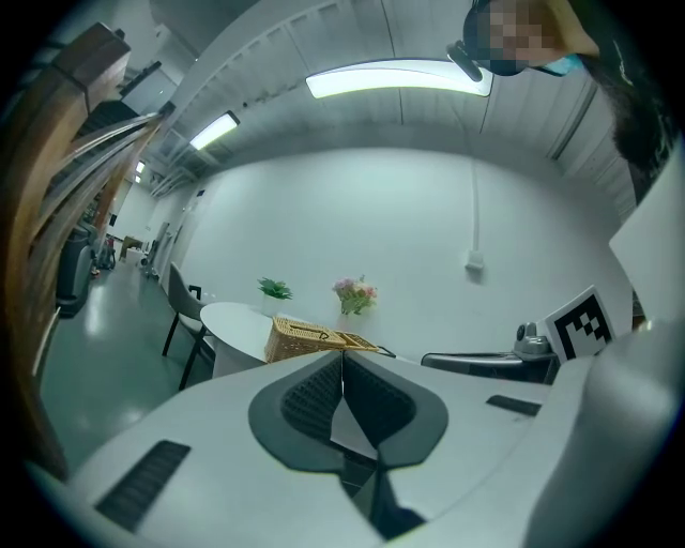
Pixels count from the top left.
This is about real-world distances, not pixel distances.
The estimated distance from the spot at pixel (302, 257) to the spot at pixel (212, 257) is 124.9 cm.
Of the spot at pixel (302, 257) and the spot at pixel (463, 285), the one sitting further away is the spot at pixel (302, 257).
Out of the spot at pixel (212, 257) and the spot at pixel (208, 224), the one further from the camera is the spot at pixel (208, 224).
